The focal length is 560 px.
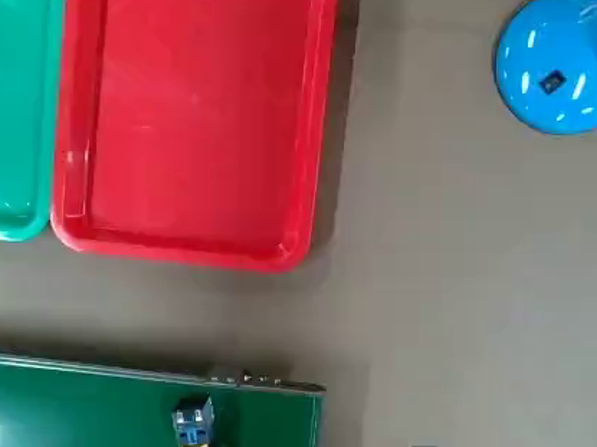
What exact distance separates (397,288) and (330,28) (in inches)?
10.50

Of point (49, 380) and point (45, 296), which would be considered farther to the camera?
point (45, 296)

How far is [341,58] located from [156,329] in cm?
34.2

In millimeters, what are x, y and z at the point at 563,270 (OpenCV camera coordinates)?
(271, 49, 576)

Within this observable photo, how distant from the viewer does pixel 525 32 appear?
0.554m

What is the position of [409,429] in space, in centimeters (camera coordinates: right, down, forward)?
(11.8, 21.9, 58.3)

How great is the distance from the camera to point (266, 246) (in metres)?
0.577

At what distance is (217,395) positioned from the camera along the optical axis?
1.701 ft

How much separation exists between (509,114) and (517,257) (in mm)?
146

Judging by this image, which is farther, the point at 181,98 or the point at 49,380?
the point at 181,98

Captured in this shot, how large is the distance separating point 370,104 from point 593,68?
0.213 m

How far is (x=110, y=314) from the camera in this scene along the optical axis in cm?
58.6

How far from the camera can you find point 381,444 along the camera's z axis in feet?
1.916

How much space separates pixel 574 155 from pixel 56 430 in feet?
1.913

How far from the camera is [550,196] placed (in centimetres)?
57.4

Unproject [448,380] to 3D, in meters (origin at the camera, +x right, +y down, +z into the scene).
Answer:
(0.157, 0.165, 0.581)

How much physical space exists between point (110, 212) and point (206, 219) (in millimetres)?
102

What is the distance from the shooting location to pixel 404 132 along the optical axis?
1.890 ft

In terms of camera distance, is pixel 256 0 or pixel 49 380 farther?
pixel 256 0

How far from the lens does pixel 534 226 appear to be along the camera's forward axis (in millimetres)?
575

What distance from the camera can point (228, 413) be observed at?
51.9cm
